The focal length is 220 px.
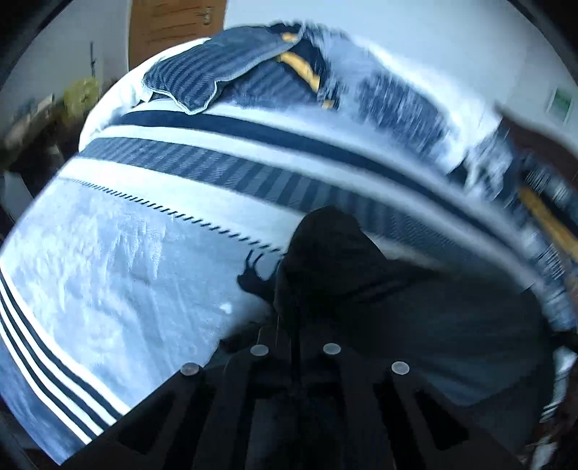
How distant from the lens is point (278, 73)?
1.714 feet

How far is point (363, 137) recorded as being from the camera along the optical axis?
1.856 ft

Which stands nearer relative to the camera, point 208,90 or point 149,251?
point 149,251

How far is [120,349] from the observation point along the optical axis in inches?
6.35

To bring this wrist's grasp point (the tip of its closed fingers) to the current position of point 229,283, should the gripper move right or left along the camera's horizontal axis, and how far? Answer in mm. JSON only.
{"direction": "left", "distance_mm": 66}

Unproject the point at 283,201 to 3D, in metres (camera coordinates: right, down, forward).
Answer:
(-0.009, -0.070, 0.335)

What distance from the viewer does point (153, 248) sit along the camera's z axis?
0.24 m

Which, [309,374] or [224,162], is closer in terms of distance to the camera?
[309,374]

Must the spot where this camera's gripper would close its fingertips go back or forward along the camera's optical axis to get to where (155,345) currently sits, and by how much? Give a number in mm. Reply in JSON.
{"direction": "forward", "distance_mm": 47}

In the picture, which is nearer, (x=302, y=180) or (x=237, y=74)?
(x=302, y=180)

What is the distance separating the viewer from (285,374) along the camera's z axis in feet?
0.23

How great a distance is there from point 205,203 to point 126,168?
0.677 ft

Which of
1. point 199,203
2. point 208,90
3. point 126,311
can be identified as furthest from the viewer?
point 208,90

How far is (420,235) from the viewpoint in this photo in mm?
367

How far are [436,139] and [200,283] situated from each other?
784 millimetres

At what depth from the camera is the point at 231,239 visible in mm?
272

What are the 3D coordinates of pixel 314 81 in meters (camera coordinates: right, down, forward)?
(0.082, -0.537, 0.566)

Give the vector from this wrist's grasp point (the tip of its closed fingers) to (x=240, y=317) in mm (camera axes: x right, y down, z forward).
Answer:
(-51, 37, 87)

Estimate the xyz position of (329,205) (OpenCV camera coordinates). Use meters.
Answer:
(0.066, -0.069, 0.352)

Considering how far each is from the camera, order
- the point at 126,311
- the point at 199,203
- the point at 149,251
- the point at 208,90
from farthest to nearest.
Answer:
the point at 208,90 > the point at 199,203 > the point at 149,251 > the point at 126,311

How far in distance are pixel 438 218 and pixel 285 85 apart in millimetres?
578

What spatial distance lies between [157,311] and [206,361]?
0.245 feet

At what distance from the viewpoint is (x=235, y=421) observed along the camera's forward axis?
0.04 meters

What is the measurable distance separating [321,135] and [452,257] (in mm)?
424

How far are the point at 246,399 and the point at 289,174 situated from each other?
372mm

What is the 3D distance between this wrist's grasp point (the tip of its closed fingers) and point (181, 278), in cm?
15.4

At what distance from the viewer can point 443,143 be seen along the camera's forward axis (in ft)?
1.80
